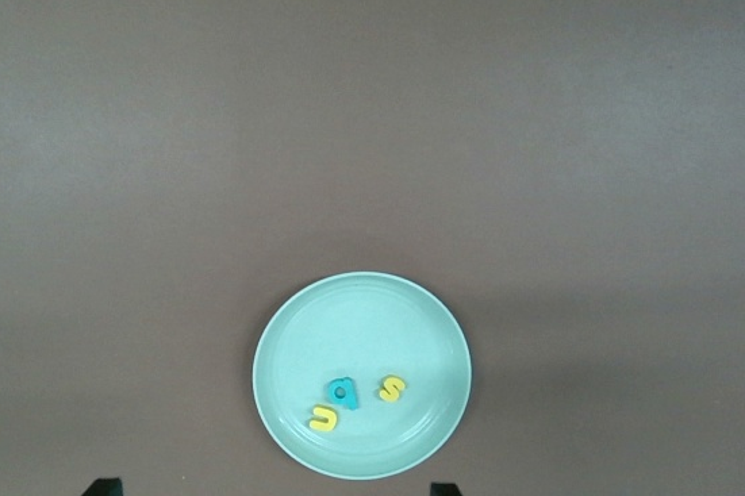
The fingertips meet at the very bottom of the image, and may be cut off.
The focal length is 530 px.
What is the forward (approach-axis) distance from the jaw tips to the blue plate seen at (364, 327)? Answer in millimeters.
About 326 mm.
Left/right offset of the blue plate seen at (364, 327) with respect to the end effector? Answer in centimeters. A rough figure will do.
6 cm right.
